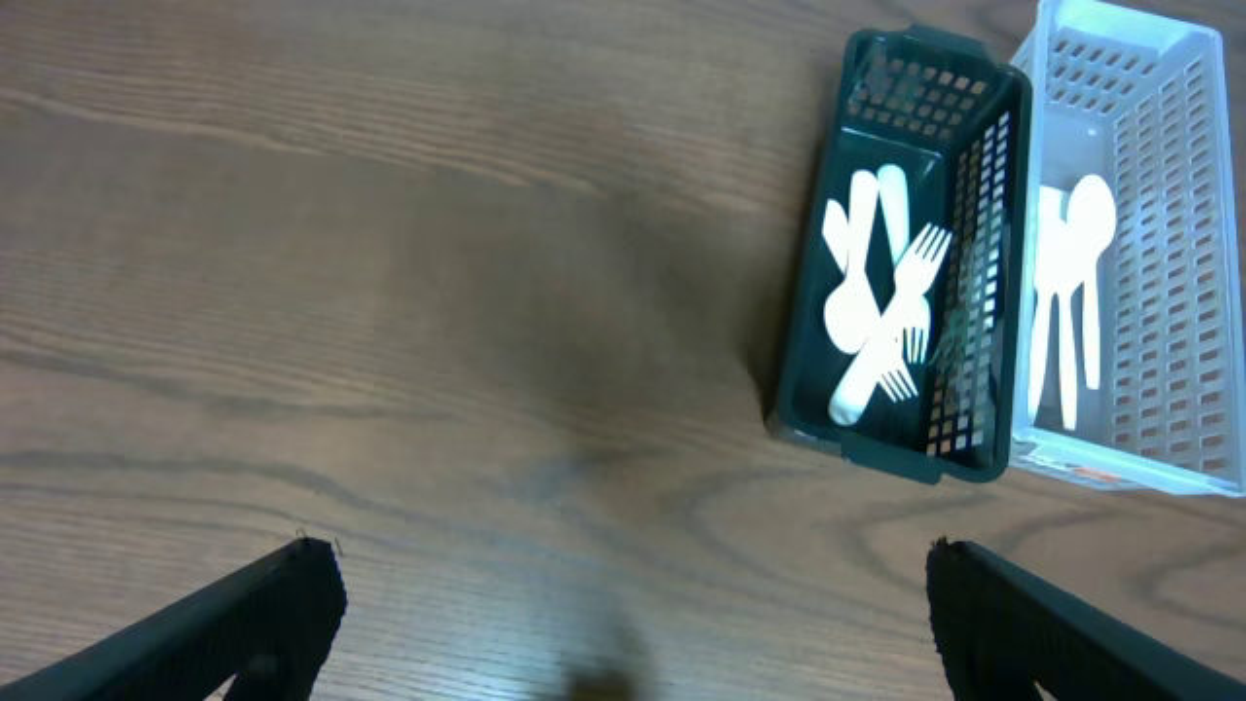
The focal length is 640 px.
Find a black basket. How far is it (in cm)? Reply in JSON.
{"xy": [931, 108], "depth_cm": 46.2}
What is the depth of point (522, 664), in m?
0.371
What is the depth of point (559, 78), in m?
0.505
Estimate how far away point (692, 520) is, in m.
0.402
